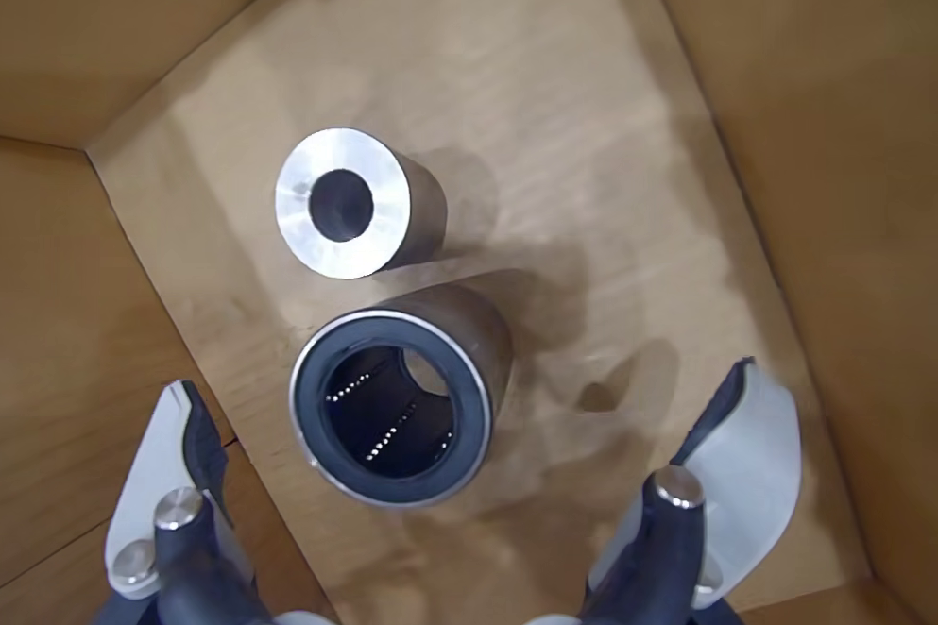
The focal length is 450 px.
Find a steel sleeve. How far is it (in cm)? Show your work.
Pixel: (360, 204)
Opposite edges: (320, 273), (394, 150)
Span in pixels = sqrt((394 - 320)^2 + (273 - 150)^2) = 144 px
True span: about 3.7 cm
Distance = focal length * true span / span in pixels = 450 * 3.7 / 144 = 11.6 cm
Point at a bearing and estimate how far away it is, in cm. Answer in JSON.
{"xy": [390, 413], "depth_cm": 14.3}
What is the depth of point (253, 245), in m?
0.18
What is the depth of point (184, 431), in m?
0.10
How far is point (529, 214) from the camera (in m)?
0.15
